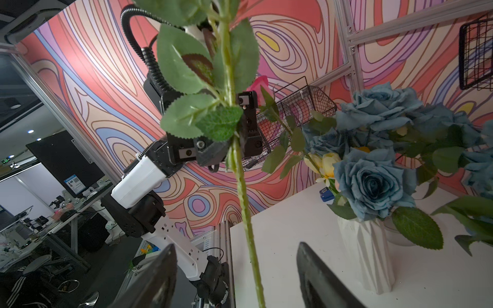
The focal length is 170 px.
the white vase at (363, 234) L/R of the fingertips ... Right
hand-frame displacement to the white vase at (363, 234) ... 0.250 m to the right, 0.201 m down and 0.180 m forward
